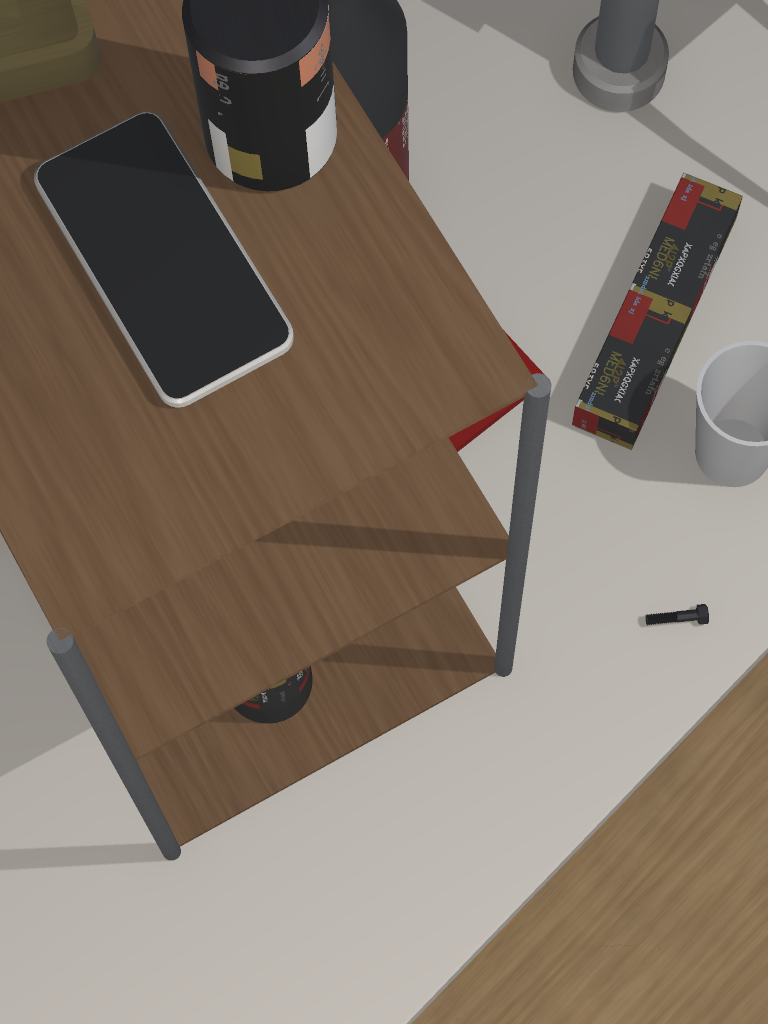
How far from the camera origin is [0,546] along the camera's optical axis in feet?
5.321

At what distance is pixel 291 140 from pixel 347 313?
88 mm

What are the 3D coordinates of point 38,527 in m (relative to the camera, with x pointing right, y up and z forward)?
(-0.162, -0.007, 1.089)

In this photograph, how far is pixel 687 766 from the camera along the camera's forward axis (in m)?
2.526

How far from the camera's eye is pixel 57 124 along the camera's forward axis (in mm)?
1160

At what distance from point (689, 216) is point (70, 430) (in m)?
0.684

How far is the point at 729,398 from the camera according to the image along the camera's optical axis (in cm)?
161.1

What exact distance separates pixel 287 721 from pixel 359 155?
53.1 centimetres

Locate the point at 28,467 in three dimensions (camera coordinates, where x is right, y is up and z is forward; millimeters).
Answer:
(-169, 21, 1099)

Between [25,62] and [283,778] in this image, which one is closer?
[25,62]

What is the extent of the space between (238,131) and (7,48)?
0.518ft

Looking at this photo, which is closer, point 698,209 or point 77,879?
point 77,879

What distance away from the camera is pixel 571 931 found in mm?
2469

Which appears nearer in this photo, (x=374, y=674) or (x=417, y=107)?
(x=374, y=674)

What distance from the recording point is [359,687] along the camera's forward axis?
5.180 feet

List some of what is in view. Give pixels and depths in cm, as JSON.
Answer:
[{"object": "box", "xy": [656, 311], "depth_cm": 163.1}, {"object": "can", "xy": [263, 87], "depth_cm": 104.5}]

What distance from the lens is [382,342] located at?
3.667 feet

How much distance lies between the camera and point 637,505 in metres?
1.625
